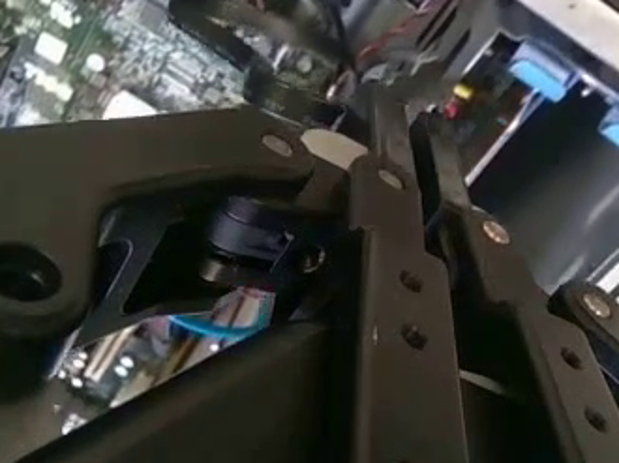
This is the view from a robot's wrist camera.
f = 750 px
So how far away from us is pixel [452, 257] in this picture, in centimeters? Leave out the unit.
12.3
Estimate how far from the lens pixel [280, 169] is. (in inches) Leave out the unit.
4.3
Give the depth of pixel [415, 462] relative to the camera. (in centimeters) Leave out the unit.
7.0
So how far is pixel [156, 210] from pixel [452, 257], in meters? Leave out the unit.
0.052
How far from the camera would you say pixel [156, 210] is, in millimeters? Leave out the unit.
95
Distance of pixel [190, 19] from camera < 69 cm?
Yes
